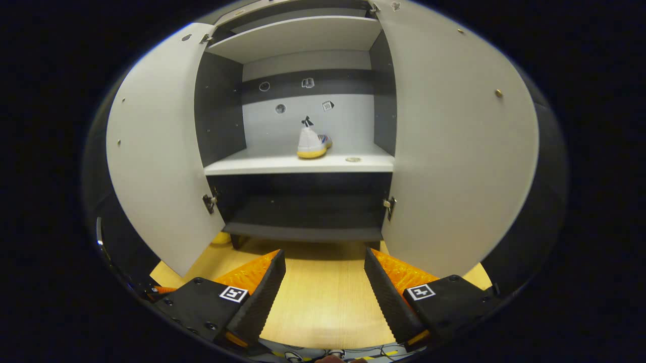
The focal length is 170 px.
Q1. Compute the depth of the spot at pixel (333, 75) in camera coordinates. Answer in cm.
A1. I'd say 43.8 cm.

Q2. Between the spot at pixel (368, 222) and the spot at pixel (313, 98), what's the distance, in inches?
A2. It comes to 19.1 in.

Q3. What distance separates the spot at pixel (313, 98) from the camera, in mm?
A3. Roughly 484 mm.

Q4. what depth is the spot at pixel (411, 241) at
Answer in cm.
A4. It's 22.0 cm away.

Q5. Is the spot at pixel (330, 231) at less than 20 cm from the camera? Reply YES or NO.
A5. NO

